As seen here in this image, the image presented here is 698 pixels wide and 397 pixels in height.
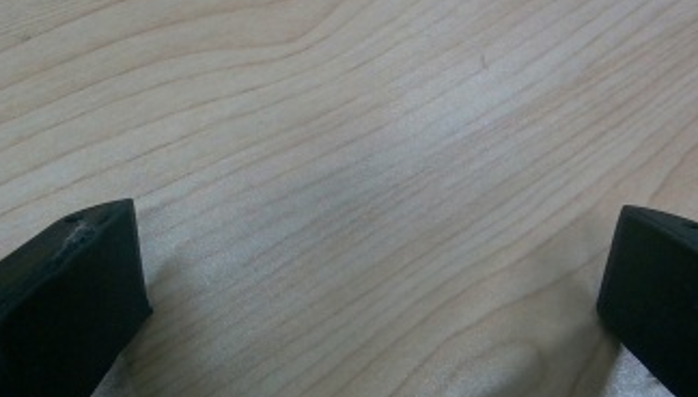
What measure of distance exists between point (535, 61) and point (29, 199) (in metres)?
0.130

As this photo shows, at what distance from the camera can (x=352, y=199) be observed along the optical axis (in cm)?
10.7

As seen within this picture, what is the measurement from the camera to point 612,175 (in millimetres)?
112

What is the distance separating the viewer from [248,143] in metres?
0.112

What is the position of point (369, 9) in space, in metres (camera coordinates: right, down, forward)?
(0.006, -0.053, 0.132)

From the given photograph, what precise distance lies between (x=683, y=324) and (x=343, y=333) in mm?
57

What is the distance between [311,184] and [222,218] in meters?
0.021

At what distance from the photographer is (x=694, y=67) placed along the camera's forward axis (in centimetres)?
12.7

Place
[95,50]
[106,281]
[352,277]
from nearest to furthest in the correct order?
[106,281] → [352,277] → [95,50]

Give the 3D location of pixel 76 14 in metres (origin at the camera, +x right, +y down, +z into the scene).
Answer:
(-0.076, -0.052, 0.128)

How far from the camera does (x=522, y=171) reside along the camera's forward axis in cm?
11.2

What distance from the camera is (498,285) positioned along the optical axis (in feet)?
0.327

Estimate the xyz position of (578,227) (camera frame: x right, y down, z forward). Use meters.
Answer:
(0.051, 0.007, 0.106)

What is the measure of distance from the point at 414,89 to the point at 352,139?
0.022m

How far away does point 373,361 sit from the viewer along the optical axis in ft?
0.302

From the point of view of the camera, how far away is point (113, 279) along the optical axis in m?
0.074

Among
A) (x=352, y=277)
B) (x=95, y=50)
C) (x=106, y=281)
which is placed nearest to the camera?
(x=106, y=281)

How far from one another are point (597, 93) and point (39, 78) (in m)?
0.144

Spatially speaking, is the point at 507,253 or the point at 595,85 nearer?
the point at 507,253

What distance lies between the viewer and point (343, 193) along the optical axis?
10.8cm

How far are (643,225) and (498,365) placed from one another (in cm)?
3.7

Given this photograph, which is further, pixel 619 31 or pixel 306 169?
pixel 619 31

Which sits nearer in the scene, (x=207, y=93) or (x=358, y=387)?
(x=358, y=387)
